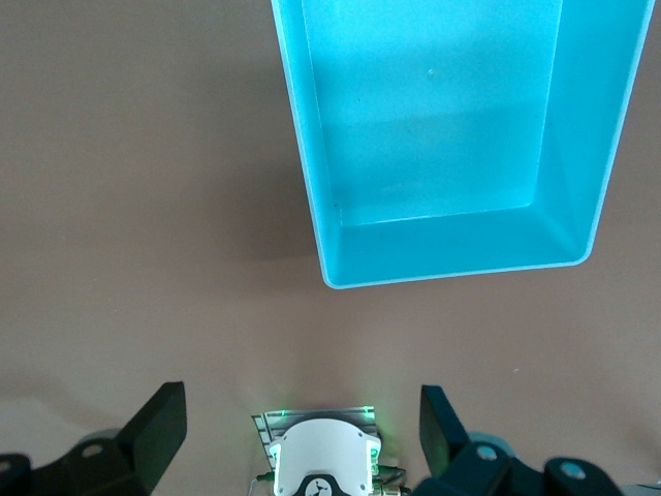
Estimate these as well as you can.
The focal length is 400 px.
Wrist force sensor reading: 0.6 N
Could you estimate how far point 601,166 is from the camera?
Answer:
around 315 millimetres
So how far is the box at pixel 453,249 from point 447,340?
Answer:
around 203 millimetres
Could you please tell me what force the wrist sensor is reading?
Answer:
0.6 N
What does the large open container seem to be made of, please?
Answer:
Plastic
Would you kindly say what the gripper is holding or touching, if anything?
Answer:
The gripper doesn't appear to be holding or touching anything.
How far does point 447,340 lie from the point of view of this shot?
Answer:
around 550 millimetres
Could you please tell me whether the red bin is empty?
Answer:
The bin is actually blue, and the part in view looks empty.
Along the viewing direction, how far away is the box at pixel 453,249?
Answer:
around 395 millimetres
